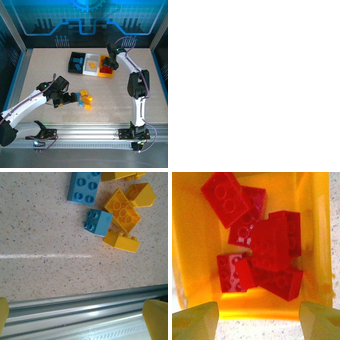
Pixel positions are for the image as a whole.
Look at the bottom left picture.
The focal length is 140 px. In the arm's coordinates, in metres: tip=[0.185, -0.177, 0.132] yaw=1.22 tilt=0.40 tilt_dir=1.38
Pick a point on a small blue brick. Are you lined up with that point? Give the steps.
Small blue brick: pixel (98, 223)
Going straight down, the gripper lands at: (42, 248)
Gap right in the picture ≈ 0.071 m
Gap up in the picture ≈ 0.037 m
Picture right, in the arm's axes = (cos(yaw), sin(yaw)) = (cos(1.22), sin(1.22)) = (0.344, 0.939)
Picture up, in the arm's axes = (-sin(yaw), cos(yaw)) = (-0.939, 0.344)
Move = gap right · picture right + gap up · picture up = 0.071 · (0.344, 0.939) + 0.037 · (-0.939, 0.344) = (-0.010, 0.079) m
New position = tip + move = (0.185, -0.177) + (-0.010, 0.079) = (0.175, -0.098) m
Distance to move = √((-0.010)² + 0.079²) = 0.080 m
Lined up (within 0.02 m)? 0.080 ≥ 0.02, so no
